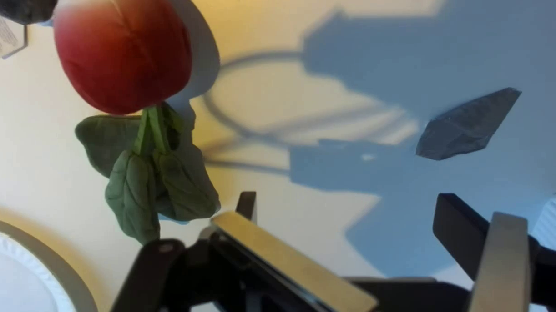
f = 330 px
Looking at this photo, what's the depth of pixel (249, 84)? Approximately 239 mm
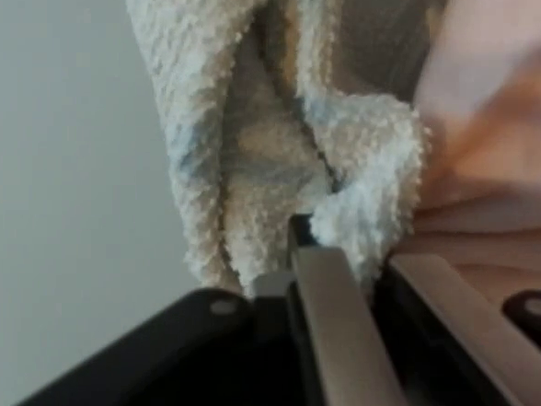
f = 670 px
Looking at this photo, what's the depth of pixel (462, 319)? Approximately 118 mm
